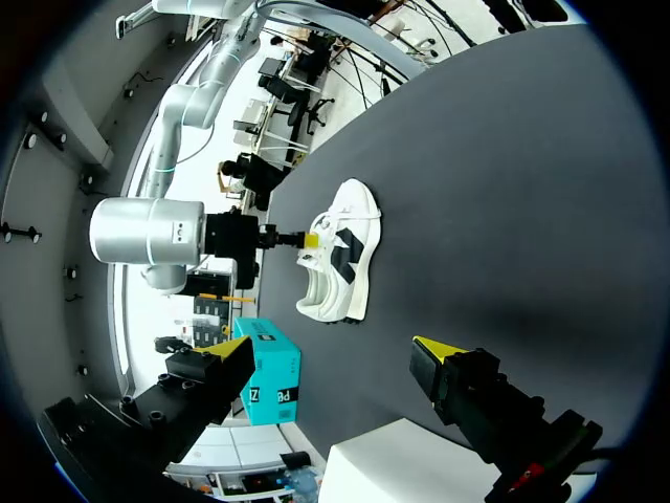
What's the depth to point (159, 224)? about 220 mm
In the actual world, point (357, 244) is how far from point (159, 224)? about 324 mm
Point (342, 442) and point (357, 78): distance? about 3200 mm
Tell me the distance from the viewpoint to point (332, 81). about 2818 mm
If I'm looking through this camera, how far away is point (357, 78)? about 2140 mm
